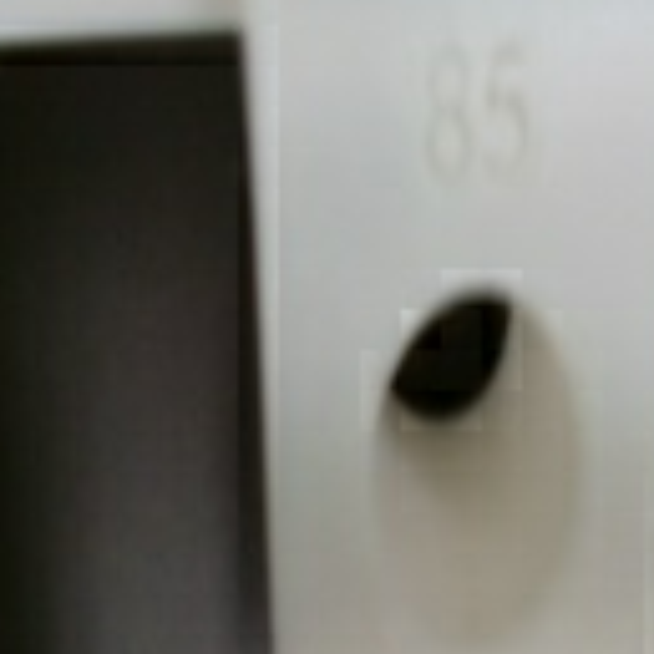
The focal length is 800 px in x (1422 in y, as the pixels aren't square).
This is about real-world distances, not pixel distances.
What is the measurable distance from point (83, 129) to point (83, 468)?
2.1 centimetres

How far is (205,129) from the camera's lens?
0.088 m

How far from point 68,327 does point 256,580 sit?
26mm

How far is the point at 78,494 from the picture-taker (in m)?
0.094

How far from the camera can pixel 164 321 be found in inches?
3.57

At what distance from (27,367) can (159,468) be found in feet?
0.050

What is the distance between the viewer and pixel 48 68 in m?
0.088

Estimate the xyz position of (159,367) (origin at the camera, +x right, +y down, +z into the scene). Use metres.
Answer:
(-0.018, 0.003, 0.092)

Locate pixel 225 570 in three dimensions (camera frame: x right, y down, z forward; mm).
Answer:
(-12, 16, 95)

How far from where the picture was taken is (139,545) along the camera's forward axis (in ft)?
0.311

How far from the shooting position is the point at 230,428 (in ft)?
0.303

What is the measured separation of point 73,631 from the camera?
0.318 ft

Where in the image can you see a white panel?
[468, 585]

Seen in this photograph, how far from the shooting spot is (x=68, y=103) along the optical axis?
88mm

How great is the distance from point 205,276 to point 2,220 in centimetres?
2.1
